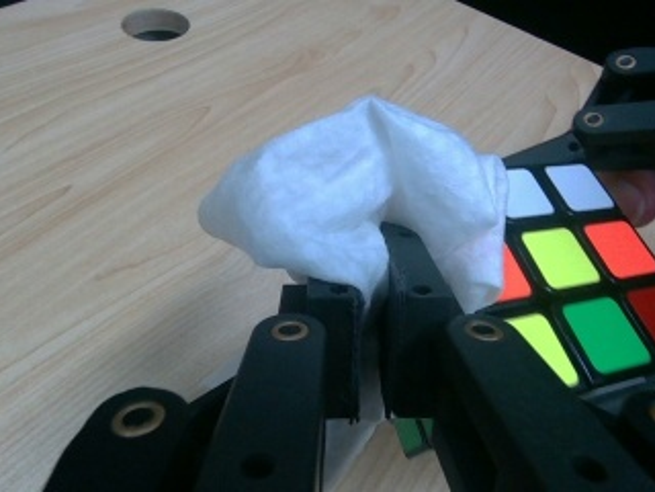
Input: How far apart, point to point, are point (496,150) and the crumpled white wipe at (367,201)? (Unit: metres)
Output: About 0.232 metres, straight-line.
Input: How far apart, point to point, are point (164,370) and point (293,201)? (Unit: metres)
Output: About 0.122 metres, straight-line.
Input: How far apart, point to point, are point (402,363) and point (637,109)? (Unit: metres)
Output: About 0.104 metres, straight-line.
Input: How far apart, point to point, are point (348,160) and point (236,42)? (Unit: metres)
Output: About 0.285 metres, straight-line.
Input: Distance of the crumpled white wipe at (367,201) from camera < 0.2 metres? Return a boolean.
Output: True
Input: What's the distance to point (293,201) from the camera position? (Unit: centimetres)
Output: Somewhere near 8.8 centimetres.
